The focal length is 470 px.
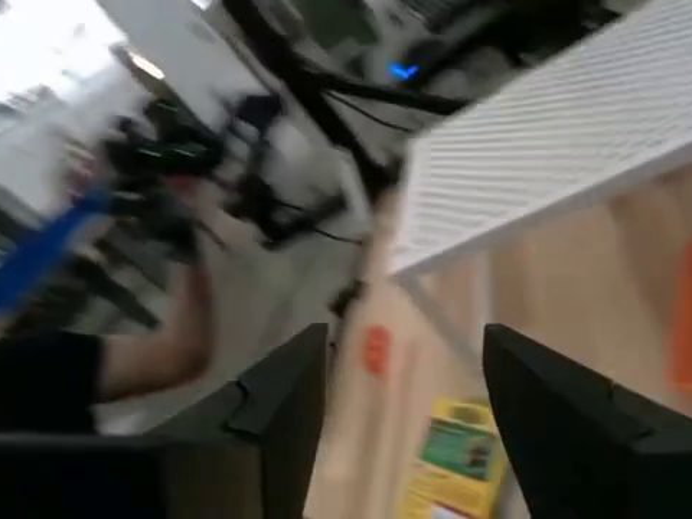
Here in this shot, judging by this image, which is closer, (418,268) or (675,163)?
(675,163)

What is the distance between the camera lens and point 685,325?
0.851 ft

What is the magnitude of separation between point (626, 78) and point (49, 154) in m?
3.435

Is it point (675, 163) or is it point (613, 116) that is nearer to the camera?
point (675, 163)

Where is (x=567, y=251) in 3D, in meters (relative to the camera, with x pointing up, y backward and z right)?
(0.007, -0.429, 0.206)

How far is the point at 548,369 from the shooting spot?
0.254 feet

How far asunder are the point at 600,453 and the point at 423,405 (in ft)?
1.199

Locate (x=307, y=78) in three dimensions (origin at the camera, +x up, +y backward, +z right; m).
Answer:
(0.278, -0.722, -0.058)

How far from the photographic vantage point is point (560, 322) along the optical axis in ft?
1.243

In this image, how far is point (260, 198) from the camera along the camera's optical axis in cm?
93.7

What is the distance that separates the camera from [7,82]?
9.663 ft

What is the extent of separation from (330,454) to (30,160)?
3.279 metres

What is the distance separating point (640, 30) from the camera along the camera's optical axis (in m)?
0.352

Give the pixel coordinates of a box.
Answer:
(460, 447)

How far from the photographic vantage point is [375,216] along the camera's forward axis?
750 mm

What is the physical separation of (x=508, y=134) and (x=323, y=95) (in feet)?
1.445

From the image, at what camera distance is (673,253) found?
355mm
